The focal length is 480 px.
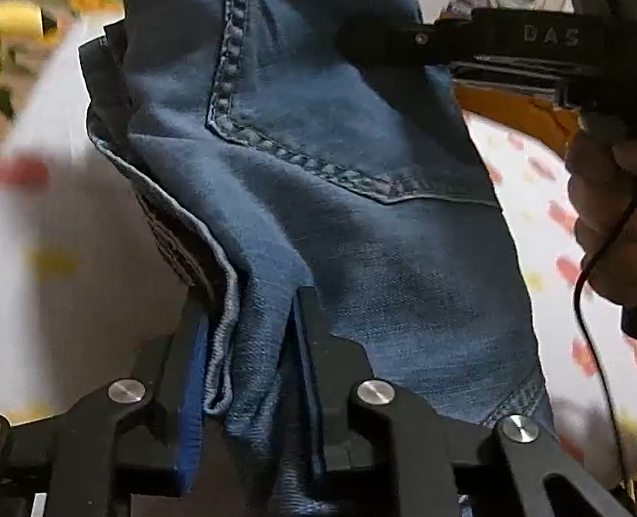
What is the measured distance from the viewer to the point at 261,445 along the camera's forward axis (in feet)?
0.305

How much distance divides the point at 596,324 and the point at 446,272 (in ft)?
0.978

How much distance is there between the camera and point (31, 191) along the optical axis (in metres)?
0.203

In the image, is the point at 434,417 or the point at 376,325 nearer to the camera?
the point at 434,417

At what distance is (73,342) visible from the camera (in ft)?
0.536

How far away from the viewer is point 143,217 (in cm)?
22.6

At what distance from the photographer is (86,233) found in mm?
202

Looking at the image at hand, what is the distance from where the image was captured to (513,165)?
0.533 metres

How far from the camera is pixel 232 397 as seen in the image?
9.9 cm

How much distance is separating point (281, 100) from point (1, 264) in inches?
5.33

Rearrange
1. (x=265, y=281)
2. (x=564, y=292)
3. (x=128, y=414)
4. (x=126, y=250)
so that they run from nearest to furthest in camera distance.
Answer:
1. (x=128, y=414)
2. (x=265, y=281)
3. (x=126, y=250)
4. (x=564, y=292)

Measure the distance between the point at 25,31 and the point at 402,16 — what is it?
26.11 inches

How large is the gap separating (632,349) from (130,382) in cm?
42.0

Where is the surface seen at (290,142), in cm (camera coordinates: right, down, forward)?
(-0.8, -3.5, 14.1)

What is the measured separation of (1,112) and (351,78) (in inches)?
23.47

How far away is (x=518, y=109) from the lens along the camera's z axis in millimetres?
1770

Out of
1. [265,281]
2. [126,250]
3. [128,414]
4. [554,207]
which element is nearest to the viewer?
[128,414]

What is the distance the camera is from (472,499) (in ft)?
0.244

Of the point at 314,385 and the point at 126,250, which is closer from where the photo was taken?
the point at 314,385

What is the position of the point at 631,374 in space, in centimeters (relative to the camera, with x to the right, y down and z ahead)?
(25.8, 10.4, 31.9)

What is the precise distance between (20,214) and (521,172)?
0.511 meters

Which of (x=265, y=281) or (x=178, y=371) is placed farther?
(x=265, y=281)

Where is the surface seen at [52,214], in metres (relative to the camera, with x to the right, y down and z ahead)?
(-0.126, -0.018, 0.200)
